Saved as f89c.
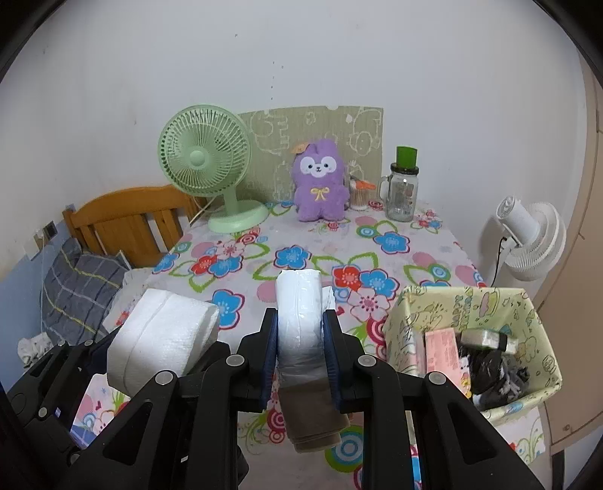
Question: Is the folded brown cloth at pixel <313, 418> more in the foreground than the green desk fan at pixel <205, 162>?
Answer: Yes.

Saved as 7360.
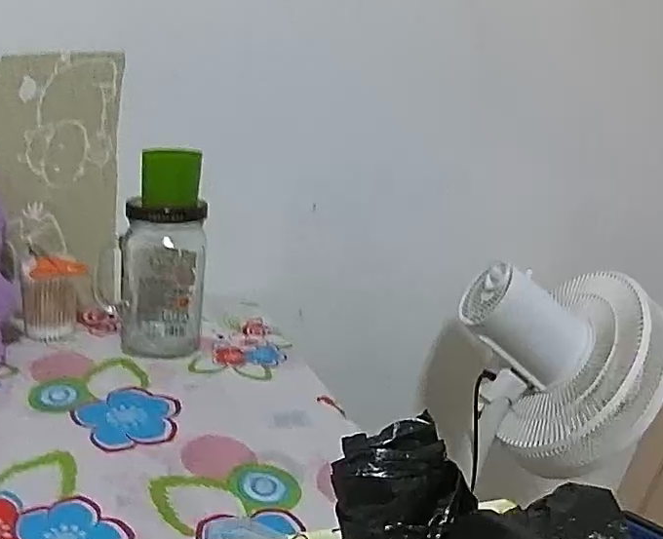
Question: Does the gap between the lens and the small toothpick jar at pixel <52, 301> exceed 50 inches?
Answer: No.

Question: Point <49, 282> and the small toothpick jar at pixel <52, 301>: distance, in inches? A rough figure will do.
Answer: 1 inch.

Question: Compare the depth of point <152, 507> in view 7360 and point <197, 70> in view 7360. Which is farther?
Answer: Point <197, 70> in view 7360.

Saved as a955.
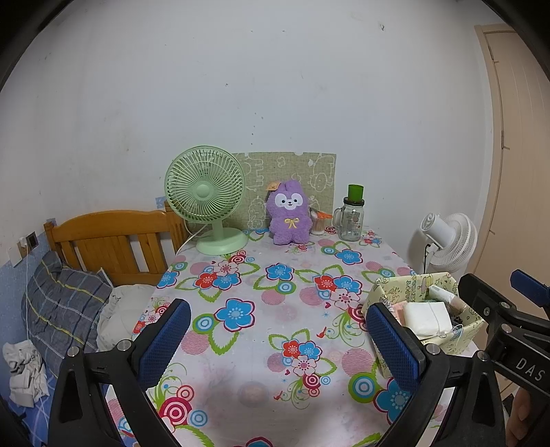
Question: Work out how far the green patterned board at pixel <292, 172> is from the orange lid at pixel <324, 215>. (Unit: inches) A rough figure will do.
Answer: 8 inches.

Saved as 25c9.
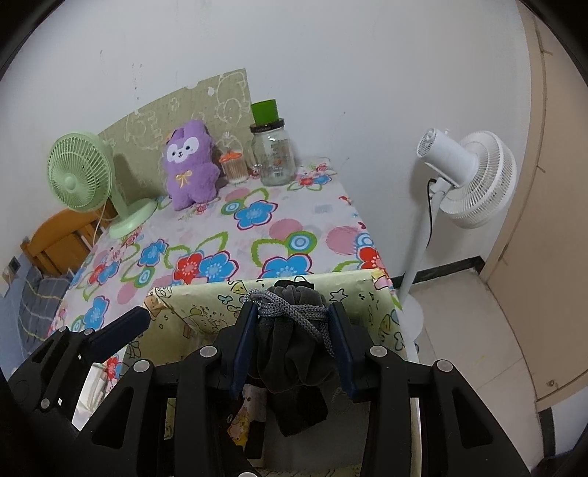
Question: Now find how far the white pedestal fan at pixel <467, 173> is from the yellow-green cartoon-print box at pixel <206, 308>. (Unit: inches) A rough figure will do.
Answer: 24 inches.

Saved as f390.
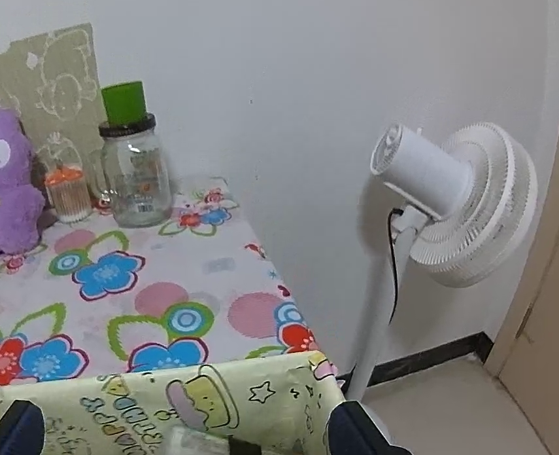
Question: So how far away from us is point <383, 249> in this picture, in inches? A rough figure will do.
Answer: 35 inches.

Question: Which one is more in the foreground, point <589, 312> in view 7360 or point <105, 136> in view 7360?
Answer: Point <105, 136> in view 7360.

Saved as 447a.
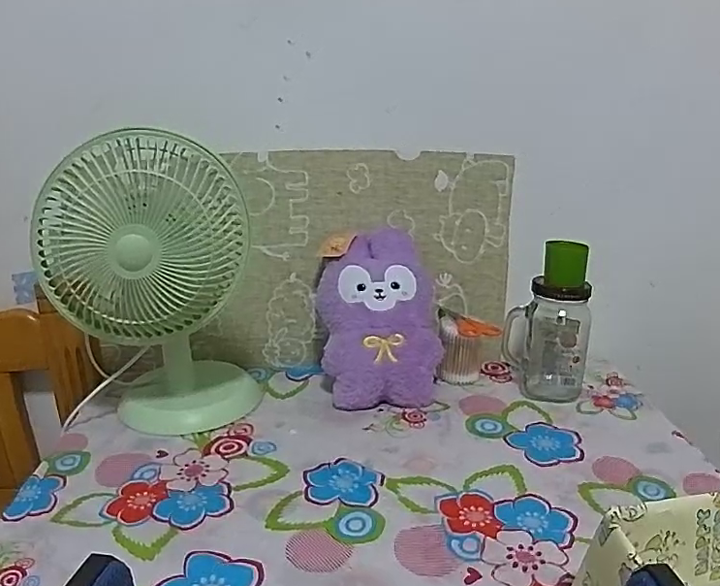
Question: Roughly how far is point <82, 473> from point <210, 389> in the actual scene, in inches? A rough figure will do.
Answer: 7 inches.

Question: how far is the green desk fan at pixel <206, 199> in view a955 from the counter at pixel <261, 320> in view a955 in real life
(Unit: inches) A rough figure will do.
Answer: 13 inches.

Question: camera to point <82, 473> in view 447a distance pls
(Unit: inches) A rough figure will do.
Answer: 21 inches.

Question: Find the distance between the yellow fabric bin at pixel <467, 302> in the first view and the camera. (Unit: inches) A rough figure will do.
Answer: 9 inches.

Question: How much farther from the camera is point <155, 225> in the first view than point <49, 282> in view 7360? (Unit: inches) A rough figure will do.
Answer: 10 inches.

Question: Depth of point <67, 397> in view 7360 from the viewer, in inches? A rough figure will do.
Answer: 18 inches.

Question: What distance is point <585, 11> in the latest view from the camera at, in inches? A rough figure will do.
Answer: 28 inches.

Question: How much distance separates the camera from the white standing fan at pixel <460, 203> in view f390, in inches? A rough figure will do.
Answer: 24 inches.

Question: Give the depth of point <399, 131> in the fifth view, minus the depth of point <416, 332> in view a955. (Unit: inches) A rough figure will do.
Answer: 13 inches.

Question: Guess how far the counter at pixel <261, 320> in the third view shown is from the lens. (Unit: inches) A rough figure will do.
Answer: 16 inches.

